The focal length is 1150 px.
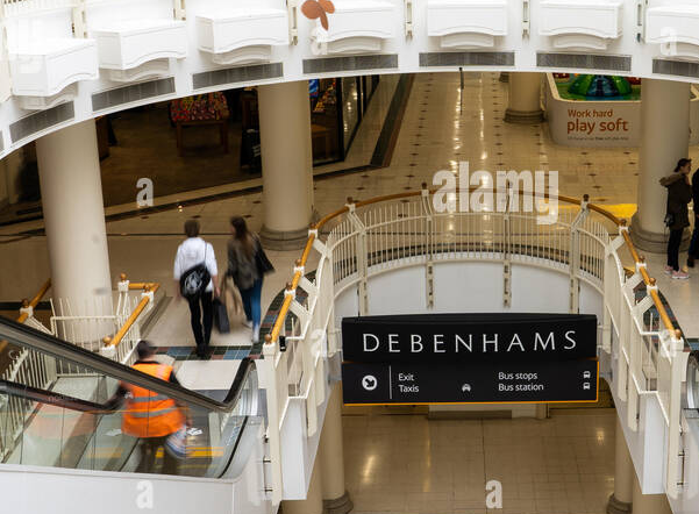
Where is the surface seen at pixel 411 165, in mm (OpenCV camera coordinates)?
(1031, -1514, 19152)

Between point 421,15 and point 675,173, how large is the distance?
3.41 m

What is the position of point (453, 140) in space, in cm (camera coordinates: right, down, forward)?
(190, -215, 2112)

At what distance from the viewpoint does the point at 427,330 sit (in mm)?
12179

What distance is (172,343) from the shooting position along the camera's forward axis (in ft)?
39.5

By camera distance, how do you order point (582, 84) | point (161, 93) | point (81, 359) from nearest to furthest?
point (81, 359) < point (161, 93) < point (582, 84)

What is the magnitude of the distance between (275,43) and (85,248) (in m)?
2.87

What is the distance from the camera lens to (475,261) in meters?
13.3

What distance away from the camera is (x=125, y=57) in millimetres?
10690

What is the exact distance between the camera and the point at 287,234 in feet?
49.7

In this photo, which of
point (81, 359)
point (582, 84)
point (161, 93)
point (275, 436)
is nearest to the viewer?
point (81, 359)

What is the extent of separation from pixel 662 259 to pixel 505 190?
9.07 feet

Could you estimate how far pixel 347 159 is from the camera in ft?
65.4

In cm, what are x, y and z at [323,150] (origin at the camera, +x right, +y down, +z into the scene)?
(-42, -183, 2000)

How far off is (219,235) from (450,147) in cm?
625

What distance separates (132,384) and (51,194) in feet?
20.8

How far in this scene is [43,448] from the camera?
191 inches

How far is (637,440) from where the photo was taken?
10212 millimetres

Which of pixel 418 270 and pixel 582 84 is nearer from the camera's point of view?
pixel 418 270

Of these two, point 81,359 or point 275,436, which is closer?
point 81,359

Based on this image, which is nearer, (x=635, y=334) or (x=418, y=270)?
(x=635, y=334)

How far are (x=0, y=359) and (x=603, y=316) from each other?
29.8 feet

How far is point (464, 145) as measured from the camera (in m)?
20.6
